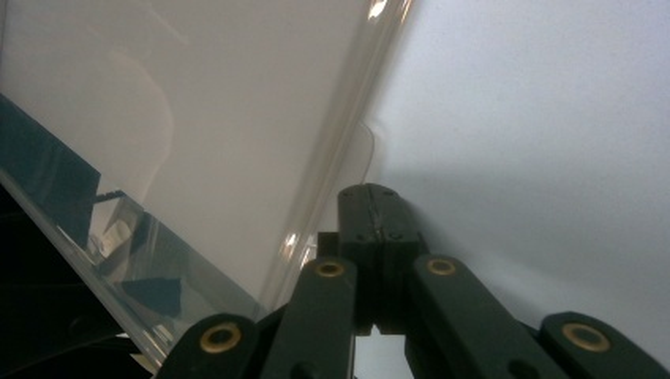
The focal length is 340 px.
1. what depth is the point at (571, 141) at
In cm, please.
Approximately 9.8 cm.
2. Between the point at (571, 141) and the point at (481, 174), what's the distance? In cm, please.
Approximately 2.6 cm.
3. distance camera the point at (346, 106)
In cm, please.
Approximately 13.2 cm.
